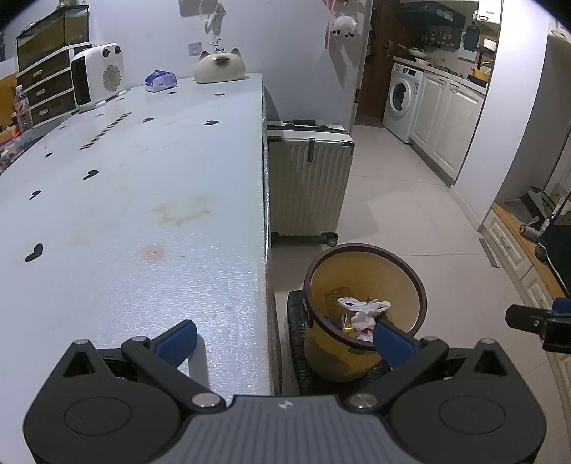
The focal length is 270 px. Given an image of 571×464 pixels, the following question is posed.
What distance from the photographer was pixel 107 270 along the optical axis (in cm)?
18.4

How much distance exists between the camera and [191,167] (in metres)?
0.30

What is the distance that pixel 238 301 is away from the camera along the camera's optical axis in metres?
0.17

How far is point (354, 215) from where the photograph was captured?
1476 millimetres

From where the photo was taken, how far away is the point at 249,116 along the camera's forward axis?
0.44m

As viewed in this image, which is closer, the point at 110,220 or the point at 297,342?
the point at 110,220

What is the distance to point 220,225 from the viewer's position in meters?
0.22

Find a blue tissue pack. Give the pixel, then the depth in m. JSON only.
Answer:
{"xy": [161, 80], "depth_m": 0.661}

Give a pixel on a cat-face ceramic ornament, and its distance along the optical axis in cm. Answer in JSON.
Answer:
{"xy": [220, 66], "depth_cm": 67.6}

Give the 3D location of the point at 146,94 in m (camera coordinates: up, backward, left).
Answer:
(0.554, -0.669, 0.459)

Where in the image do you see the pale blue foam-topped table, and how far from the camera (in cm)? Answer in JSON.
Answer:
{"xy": [143, 200], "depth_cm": 24.9}

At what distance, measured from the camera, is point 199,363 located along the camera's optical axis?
14.2 cm

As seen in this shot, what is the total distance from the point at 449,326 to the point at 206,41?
5.151 feet

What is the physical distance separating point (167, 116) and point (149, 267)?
1.413ft

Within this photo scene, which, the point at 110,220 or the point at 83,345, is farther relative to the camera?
the point at 110,220

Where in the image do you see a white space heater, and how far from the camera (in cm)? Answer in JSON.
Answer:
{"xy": [98, 73], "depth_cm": 55.8}

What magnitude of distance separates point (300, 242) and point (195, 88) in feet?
2.76

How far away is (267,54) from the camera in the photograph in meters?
0.81

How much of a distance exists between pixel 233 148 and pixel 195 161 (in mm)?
58

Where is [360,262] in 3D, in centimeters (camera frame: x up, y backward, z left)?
(-0.2, -58.9, -17.1)

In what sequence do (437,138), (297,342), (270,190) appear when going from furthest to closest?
(437,138)
(270,190)
(297,342)
